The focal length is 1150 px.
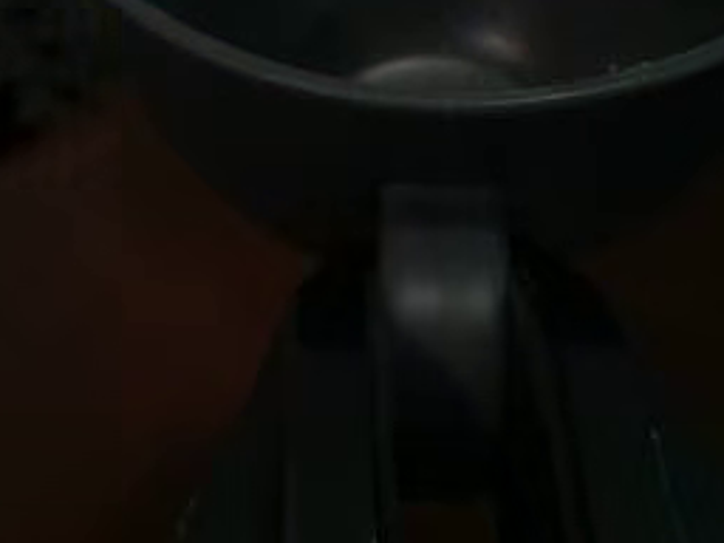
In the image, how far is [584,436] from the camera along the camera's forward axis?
8.1 centimetres

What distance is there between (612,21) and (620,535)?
4.29 inches

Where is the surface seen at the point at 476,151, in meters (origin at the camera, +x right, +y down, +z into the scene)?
(0.010, -0.010, 0.098)

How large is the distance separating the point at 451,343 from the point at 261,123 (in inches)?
1.05

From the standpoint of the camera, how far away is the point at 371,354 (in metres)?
0.09

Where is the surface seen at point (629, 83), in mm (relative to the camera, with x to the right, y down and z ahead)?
(22, -16, 97)

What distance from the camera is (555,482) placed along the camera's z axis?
3.19 inches

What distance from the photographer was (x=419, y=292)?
0.315ft

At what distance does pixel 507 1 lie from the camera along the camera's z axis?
176mm

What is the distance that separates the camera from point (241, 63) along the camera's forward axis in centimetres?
10.1

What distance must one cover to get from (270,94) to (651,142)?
3.4 cm

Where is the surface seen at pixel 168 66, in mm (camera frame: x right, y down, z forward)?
(-18, -19, 108)

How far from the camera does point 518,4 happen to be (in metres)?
0.17

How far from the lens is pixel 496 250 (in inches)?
3.87

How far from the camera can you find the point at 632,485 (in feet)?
0.26
